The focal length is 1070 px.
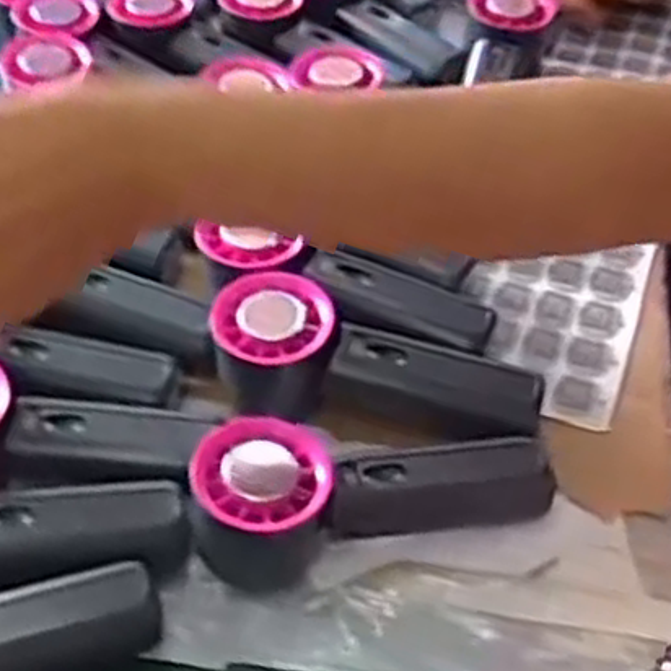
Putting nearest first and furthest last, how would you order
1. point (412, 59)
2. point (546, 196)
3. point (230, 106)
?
point (230, 106) < point (546, 196) < point (412, 59)

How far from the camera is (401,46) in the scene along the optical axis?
0.717m

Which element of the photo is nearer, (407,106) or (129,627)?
(407,106)

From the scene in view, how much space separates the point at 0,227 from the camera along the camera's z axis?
0.366m

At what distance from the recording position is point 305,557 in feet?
1.579

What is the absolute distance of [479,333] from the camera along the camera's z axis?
0.535 meters

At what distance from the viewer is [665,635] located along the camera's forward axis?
45.6cm

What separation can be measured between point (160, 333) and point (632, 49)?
1.413 feet

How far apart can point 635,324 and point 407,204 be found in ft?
0.684

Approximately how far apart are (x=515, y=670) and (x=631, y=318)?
8.32 inches

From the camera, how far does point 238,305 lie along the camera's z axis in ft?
1.693

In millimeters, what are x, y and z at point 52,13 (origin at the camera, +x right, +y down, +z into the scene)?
(-194, -221, 715)

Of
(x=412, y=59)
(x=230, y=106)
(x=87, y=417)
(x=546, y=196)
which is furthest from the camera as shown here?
(x=412, y=59)

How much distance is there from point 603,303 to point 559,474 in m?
0.114

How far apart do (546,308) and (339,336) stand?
133mm

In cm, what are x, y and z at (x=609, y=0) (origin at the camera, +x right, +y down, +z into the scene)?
(20.2, -24.6, 77.7)

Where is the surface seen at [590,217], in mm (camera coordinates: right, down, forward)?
(104, -49, 437)

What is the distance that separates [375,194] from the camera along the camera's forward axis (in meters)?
0.411

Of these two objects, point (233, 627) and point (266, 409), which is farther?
point (266, 409)

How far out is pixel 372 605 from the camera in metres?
0.467

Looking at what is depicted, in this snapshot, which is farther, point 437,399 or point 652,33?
point 652,33

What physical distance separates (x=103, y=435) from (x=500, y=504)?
0.183 meters

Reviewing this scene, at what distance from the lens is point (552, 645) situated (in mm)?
452
